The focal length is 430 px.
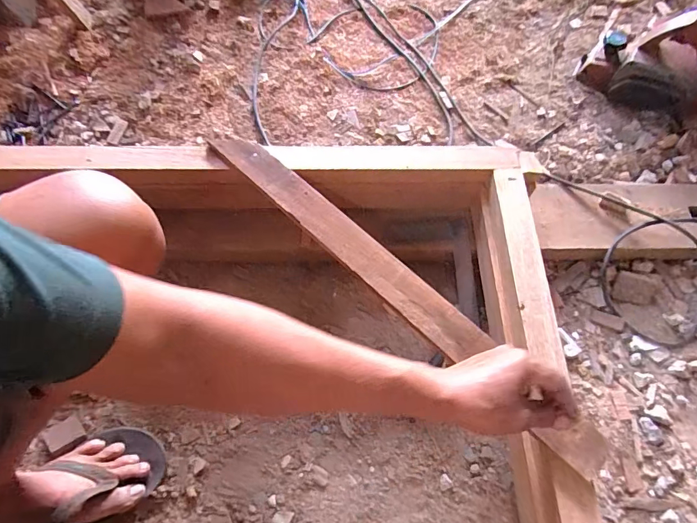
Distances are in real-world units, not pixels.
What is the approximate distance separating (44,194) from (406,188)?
0.48 metres

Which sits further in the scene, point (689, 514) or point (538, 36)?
point (538, 36)

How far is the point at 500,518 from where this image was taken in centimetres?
58.7

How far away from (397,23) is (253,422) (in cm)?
91.3

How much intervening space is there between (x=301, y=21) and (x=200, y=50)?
0.24 m

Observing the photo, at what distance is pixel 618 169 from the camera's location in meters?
0.82

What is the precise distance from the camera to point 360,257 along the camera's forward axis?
564 millimetres

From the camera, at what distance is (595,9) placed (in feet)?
3.26

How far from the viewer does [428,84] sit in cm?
92.7

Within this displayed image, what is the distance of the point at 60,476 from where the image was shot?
53.5 centimetres

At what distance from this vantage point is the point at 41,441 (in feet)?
1.96

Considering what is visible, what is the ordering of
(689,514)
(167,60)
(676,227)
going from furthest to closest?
(167,60), (676,227), (689,514)

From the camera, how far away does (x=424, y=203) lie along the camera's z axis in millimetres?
720

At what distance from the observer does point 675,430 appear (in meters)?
0.63

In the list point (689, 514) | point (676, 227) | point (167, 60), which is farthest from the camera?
point (167, 60)

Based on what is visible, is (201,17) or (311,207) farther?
(201,17)

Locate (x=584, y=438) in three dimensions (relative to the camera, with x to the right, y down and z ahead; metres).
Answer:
(0.257, 0.193, 0.483)

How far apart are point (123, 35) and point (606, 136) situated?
1029mm

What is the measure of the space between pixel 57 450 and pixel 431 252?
628 mm

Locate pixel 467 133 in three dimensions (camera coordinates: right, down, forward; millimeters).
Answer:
(237, -254, 872)

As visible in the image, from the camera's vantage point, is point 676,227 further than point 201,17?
No

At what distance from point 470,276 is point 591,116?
17.45 inches

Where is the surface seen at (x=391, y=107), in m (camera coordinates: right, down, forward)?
(0.089, -0.320, 0.905)
